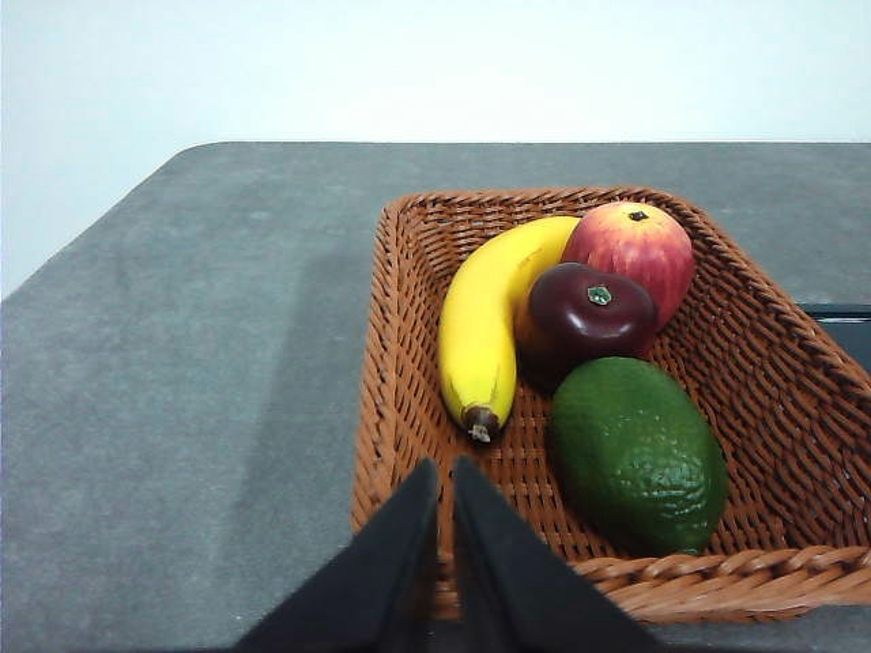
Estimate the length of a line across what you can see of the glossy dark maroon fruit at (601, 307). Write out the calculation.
True size ≈ 6.1 cm
Endpoints: (519, 337), (646, 292)
Size in the image = √((646 − 519)² + (337 − 292)²) = 135 px
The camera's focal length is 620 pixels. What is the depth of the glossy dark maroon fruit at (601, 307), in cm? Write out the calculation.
Depth = focal length × true size / size in the image = 620 × 6.1 / 135 = 28.0 cm
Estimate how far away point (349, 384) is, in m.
0.331
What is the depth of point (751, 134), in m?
0.710
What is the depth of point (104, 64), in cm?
64.6
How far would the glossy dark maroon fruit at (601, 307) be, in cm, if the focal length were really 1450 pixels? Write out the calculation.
Depth = focal length × true size / size in the image = 1450 × 6.1 / 135 = 65.5 cm
